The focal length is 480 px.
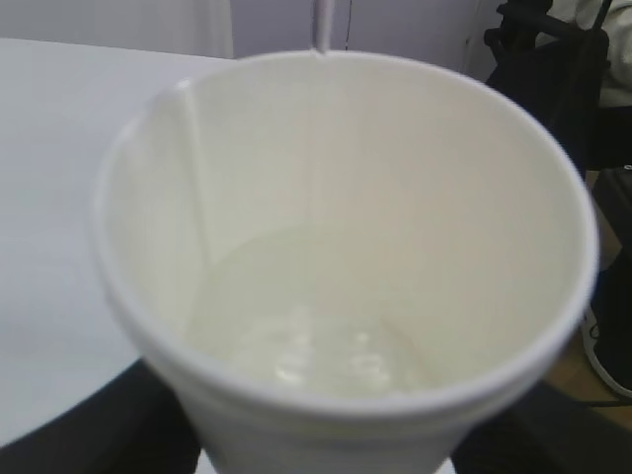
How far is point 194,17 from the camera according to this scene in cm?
120.9

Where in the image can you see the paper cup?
(345, 246)

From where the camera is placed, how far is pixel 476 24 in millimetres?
1650

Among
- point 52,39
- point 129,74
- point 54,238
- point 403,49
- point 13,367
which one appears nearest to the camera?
point 13,367

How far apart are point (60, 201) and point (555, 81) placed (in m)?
0.927

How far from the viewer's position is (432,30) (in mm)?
1631

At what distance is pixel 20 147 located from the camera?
1.408 feet

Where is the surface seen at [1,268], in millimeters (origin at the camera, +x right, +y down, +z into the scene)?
(-203, 31, 317)

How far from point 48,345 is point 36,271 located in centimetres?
6.5

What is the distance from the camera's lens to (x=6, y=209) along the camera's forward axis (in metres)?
0.362

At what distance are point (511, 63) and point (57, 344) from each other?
1074 mm

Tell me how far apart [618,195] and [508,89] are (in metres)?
0.793

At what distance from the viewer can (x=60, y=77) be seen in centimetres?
54.7

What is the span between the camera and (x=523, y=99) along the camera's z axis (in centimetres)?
105.6

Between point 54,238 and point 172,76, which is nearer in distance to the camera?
point 54,238

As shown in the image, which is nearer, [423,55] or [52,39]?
[52,39]

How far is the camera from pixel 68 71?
0.560 m

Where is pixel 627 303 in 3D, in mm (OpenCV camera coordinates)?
(660, 175, 1039)
